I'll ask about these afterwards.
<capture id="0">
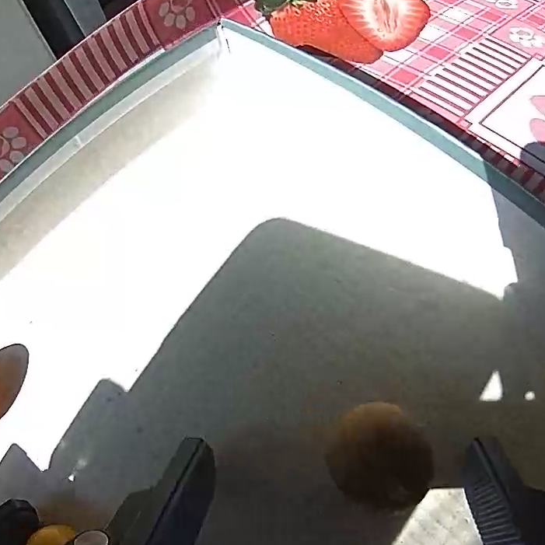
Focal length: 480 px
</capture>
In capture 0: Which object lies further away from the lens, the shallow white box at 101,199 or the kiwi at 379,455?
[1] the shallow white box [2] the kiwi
1
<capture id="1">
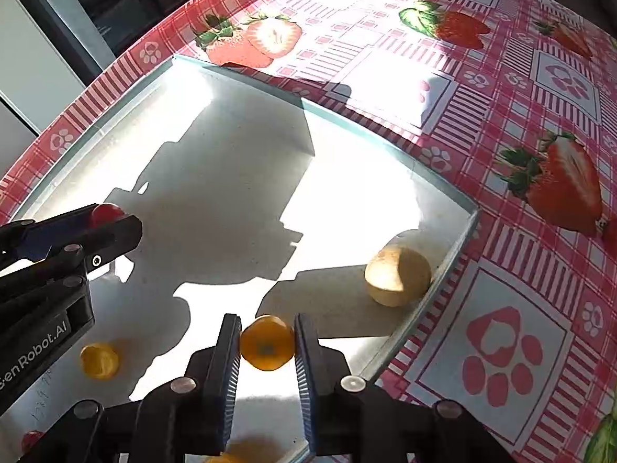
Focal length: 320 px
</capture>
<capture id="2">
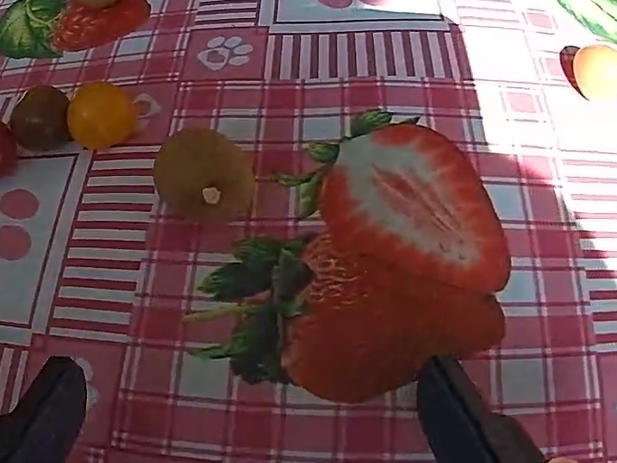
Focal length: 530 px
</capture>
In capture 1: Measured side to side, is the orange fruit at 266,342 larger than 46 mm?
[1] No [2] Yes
1
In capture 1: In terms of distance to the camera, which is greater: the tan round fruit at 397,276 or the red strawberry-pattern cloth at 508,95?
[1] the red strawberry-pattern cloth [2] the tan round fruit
1
